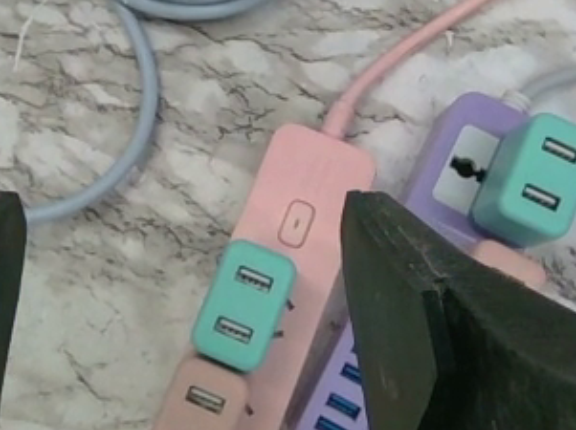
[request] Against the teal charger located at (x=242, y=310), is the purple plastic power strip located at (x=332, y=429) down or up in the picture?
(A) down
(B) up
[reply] (A) down
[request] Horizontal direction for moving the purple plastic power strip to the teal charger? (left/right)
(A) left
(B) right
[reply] (A) left
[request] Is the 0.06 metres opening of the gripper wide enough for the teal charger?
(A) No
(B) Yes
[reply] (B) Yes
